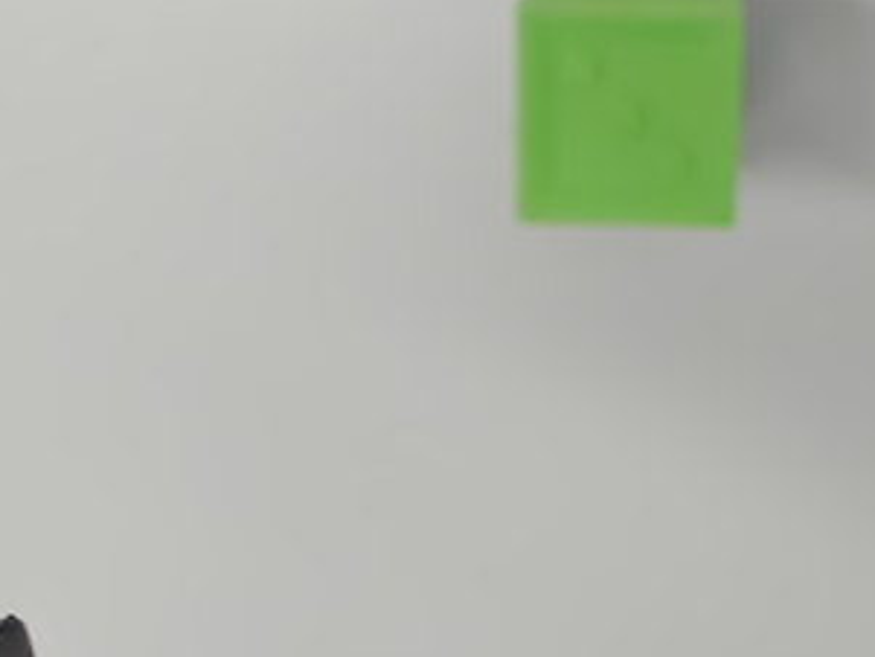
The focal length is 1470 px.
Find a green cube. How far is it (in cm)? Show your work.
Location: (632, 68)
Edge pixels: (521, 103), (739, 103)
Apparent span = 739 - 521 = 218 px
True span ~ 5.3 cm
Depth = focal length * true span / apparent span = 1470 * 5.3 / 218 = 35.7 cm
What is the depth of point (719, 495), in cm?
49.3
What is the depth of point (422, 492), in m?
0.493
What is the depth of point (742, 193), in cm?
46.4
